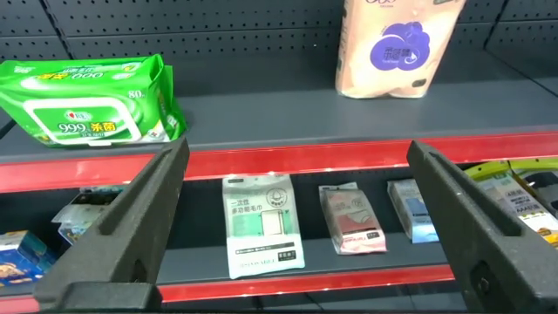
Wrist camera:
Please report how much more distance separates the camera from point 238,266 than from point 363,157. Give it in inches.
10.3in

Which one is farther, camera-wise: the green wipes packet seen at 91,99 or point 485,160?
point 485,160

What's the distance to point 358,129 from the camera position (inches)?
16.0in

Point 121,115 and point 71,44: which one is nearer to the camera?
point 121,115

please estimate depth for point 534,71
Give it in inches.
20.9in

